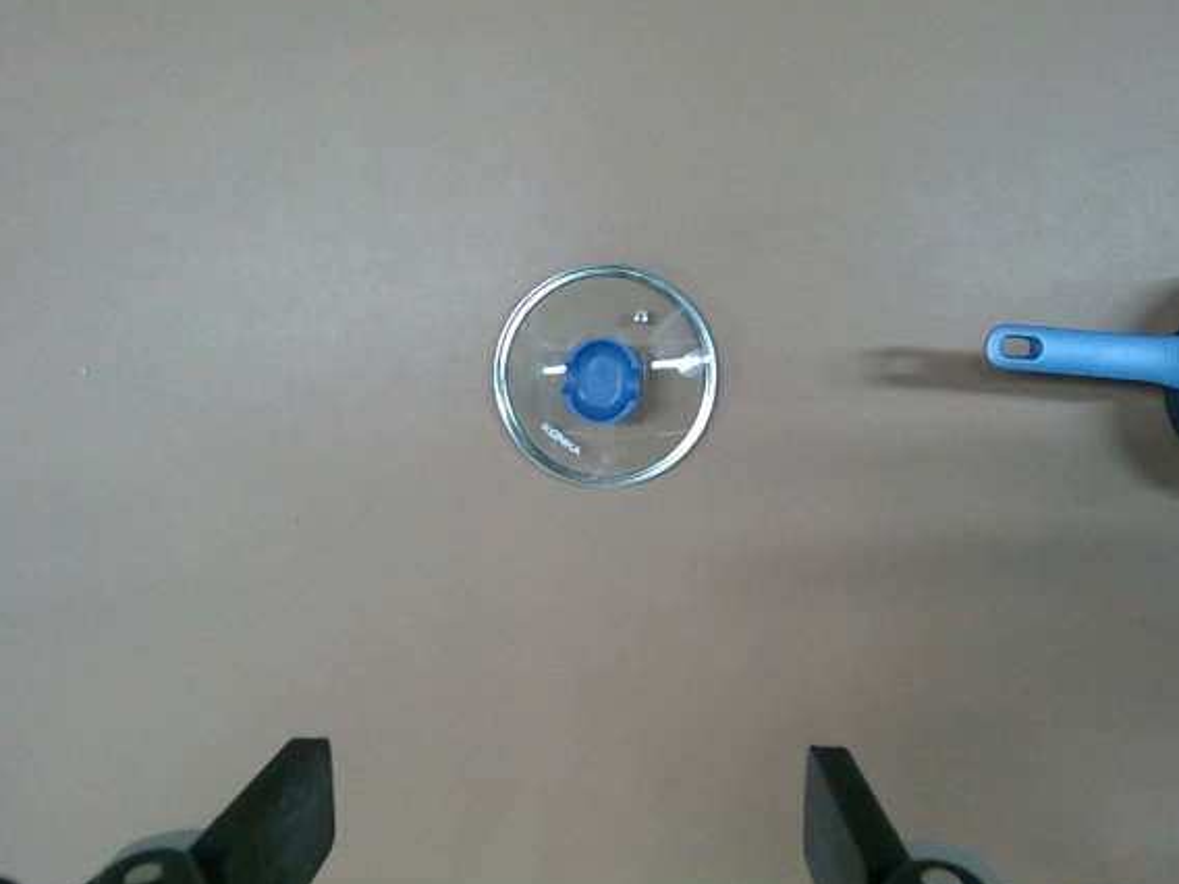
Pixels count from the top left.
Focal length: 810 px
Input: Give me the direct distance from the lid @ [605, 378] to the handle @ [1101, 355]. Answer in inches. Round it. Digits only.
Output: 13
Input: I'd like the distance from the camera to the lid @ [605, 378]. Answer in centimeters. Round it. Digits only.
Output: 58
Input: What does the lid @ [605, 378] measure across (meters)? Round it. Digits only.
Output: 0.17
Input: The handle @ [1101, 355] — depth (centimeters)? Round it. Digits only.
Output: 53
